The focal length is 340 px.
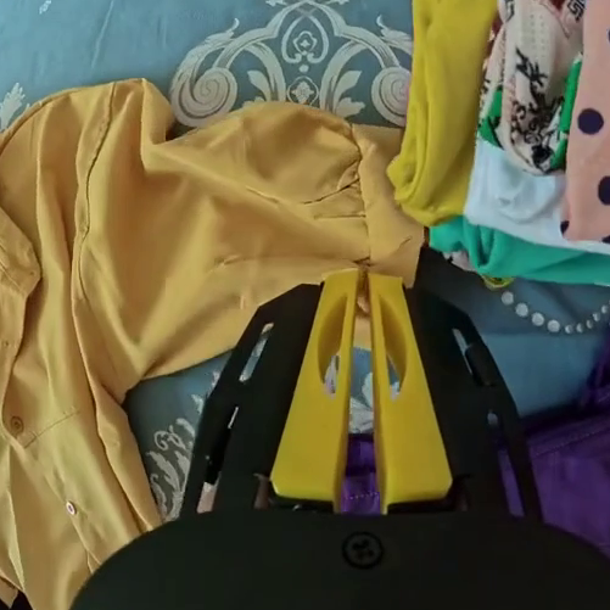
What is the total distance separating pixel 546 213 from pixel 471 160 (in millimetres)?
37

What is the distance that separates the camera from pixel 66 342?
29.6 cm

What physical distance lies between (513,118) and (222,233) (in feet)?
0.75

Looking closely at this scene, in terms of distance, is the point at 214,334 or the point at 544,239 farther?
the point at 214,334

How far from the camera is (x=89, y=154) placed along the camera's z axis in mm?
286

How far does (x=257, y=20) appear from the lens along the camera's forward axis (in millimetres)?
292

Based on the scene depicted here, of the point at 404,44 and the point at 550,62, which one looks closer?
the point at 550,62

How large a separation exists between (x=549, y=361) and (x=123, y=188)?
419 millimetres

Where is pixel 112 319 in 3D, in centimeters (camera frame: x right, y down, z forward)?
(-17.5, 1.4, 28.9)

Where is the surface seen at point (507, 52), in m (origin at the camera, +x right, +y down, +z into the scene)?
(0.066, -0.087, 0.083)

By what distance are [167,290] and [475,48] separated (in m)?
0.28

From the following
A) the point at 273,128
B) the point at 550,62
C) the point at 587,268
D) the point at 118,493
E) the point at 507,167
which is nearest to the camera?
the point at 550,62

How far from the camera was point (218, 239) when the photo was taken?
10.73 inches

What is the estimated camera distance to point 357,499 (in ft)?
0.88

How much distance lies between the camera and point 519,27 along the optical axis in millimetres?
73

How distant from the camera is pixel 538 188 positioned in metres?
0.10

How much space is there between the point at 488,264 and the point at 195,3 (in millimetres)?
431

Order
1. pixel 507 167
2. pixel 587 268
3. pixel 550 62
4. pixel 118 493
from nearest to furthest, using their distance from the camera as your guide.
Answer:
1. pixel 550 62
2. pixel 507 167
3. pixel 587 268
4. pixel 118 493

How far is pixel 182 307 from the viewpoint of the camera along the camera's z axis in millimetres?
281

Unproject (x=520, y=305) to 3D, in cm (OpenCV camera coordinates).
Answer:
(19.2, 0.2, 26.5)

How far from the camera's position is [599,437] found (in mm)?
206

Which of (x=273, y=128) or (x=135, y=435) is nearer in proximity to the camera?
(x=273, y=128)

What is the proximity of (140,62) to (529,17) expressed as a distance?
40.1 cm
